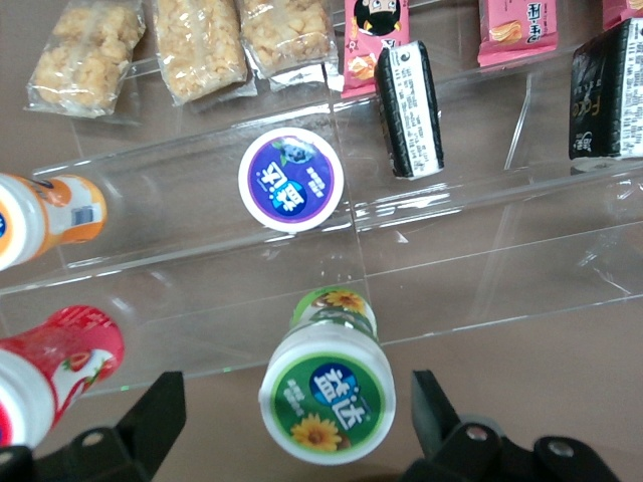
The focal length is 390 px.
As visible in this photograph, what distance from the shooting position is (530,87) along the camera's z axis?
34.4 cm

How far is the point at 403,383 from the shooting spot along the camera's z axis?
1.300 feet

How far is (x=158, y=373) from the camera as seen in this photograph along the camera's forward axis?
0.245 meters

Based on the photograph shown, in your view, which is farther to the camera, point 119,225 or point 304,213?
point 119,225

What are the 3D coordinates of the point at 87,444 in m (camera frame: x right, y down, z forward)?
(-0.058, 0.049, 0.093)

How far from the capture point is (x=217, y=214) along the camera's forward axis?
0.374 meters

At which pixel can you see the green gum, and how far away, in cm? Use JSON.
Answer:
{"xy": [329, 393], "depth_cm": 15.2}

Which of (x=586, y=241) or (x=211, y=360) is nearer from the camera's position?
(x=211, y=360)

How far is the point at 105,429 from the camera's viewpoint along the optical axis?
0.100 meters

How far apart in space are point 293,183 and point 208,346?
11.9 centimetres

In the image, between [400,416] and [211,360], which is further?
[400,416]

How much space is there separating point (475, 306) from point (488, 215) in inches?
3.57

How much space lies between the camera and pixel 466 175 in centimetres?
35.9

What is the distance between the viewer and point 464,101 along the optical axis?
349mm

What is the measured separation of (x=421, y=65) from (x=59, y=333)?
0.801 ft

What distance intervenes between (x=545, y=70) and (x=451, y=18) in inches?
3.74

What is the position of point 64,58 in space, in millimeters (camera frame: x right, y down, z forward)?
(-215, -151, 316)

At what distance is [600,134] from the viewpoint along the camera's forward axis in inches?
8.88
